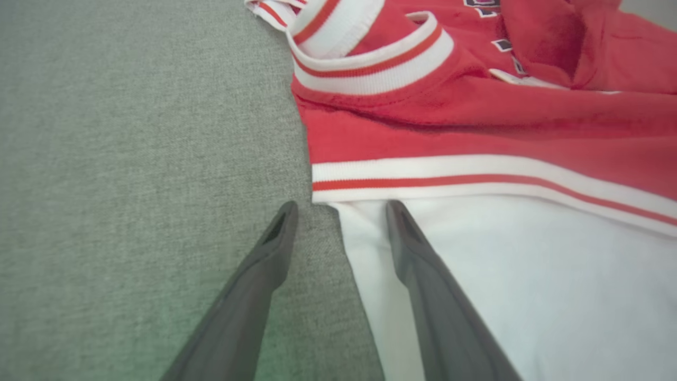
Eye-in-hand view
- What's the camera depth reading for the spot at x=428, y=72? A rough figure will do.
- 10 centimetres
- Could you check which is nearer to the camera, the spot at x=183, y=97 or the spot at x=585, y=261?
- the spot at x=585, y=261
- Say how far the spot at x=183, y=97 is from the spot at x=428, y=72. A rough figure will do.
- 12 centimetres
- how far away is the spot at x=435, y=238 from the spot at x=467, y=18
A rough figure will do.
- 15 centimetres
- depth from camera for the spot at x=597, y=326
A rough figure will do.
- 9 centimetres
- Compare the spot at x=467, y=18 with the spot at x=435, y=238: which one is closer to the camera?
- the spot at x=435, y=238
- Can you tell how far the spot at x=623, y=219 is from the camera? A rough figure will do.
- 10 centimetres
